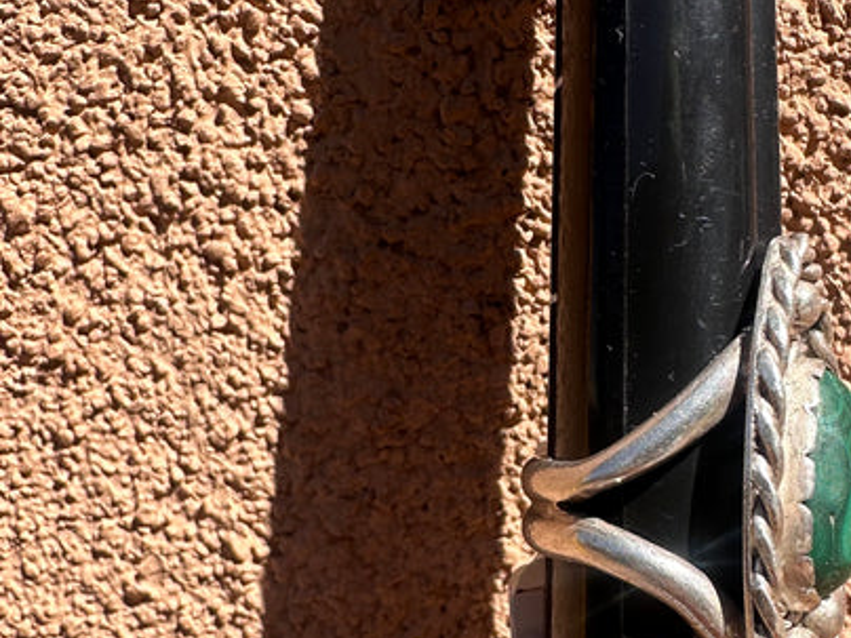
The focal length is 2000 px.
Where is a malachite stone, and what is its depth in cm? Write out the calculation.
Pixel: (841, 485)
Endpoints: (833, 592), (841, 380)
Size in pixels = sqrt((841 - 833)**2 + (592 - 380)**2) = 212 px
Actual size ~ 1.8 cm
Distance = focal length * actual size / size in pixels = 2000 * 1.8 / 212 = 17.0 cm
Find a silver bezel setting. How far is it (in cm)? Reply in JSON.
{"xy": [786, 495], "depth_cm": 16.0}
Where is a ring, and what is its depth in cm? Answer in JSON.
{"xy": [776, 500], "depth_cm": 15.8}
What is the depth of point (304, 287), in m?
0.198
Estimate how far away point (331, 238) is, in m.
0.198
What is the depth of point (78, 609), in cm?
19.5
